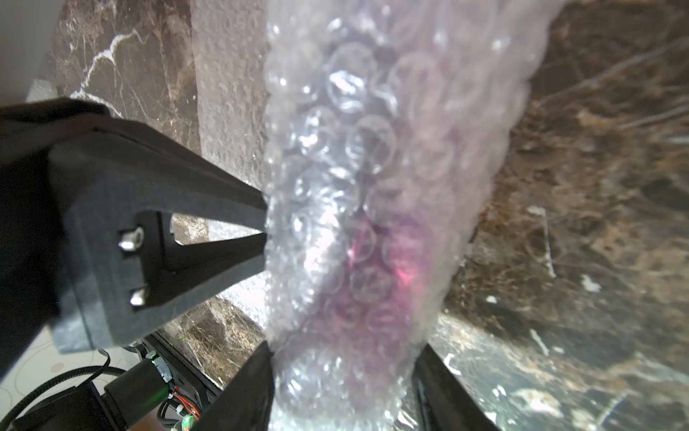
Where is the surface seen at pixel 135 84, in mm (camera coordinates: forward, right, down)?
(196, -169, -98)

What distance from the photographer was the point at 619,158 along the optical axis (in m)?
0.067

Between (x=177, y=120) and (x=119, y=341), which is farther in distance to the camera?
(x=177, y=120)

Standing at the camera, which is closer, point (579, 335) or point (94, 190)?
point (94, 190)

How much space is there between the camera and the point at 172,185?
73 millimetres

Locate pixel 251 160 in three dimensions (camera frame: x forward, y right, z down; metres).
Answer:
(0.147, -0.056, -0.031)

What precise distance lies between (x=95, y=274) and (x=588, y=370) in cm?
16.3

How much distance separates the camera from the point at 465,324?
104mm

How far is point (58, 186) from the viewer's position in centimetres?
5.8

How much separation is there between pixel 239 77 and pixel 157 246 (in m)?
0.094

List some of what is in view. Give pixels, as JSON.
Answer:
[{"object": "slim purple glass bottle", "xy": [395, 261]}]

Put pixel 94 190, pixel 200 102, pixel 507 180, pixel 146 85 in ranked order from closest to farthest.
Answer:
pixel 94 190, pixel 507 180, pixel 200 102, pixel 146 85

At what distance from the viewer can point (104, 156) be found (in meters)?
0.064

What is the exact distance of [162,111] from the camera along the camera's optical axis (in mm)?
185

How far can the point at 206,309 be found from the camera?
0.247 metres

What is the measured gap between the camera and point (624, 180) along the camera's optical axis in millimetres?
68

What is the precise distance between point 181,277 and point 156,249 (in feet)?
0.052
